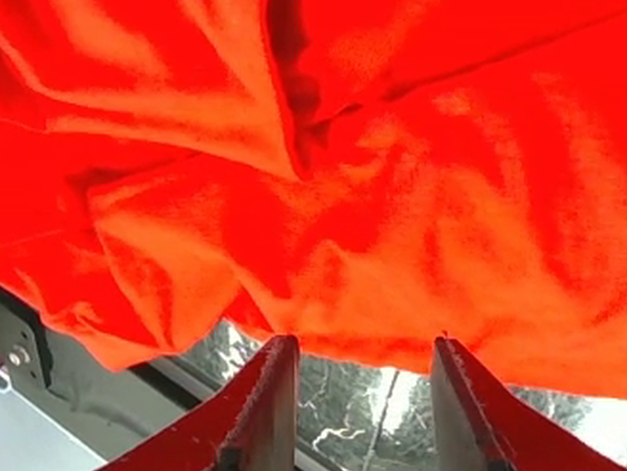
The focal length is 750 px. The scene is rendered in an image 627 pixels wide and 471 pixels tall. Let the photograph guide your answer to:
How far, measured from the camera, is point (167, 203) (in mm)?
299

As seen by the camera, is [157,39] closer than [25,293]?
Yes

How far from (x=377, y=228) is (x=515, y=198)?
0.053m

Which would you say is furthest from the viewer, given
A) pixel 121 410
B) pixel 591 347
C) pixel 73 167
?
pixel 121 410

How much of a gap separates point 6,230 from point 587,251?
0.264 m

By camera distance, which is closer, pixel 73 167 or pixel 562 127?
pixel 562 127

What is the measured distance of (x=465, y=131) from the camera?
8.24 inches

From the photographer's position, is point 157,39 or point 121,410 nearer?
point 157,39

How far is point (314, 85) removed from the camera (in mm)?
224

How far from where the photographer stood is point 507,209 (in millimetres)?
210

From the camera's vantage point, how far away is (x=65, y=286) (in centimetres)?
36.7

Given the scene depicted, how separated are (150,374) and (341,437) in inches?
5.56

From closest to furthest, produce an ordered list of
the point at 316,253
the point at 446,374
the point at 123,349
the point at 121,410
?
the point at 446,374 → the point at 316,253 → the point at 123,349 → the point at 121,410

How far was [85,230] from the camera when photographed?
0.354m

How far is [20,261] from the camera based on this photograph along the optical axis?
365mm

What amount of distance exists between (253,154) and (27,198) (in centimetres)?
14.7

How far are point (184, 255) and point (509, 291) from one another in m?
0.141

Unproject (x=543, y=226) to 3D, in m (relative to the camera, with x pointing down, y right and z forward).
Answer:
(-0.002, 0.065, 0.207)

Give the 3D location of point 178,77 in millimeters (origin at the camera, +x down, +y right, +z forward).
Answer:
(-51, -43, 249)

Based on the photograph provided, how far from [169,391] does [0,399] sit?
0.240 m

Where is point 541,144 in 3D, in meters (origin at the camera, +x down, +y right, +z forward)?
(-0.024, 0.062, 0.199)

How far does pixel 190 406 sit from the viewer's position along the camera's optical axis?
0.425 meters

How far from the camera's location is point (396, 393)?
1.012 feet
